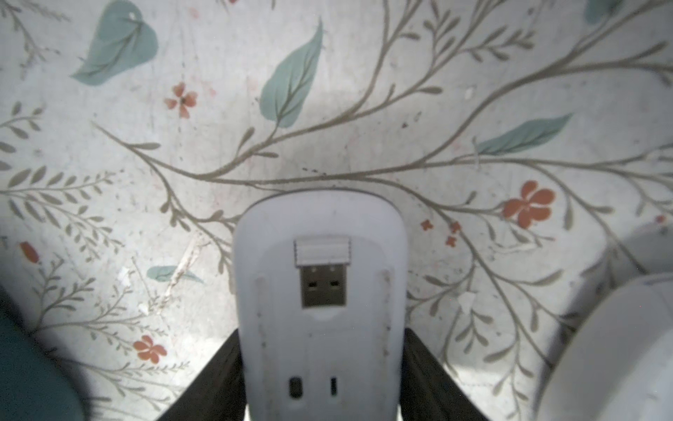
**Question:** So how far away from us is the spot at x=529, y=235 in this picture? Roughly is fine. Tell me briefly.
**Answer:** Seen from the camera, the spot at x=529, y=235 lies at a depth of 8 cm.

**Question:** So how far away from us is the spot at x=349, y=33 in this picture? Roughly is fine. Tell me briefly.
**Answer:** Seen from the camera, the spot at x=349, y=33 lies at a depth of 7 cm.

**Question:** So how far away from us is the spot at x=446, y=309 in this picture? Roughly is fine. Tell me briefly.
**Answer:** Seen from the camera, the spot at x=446, y=309 lies at a depth of 9 cm.

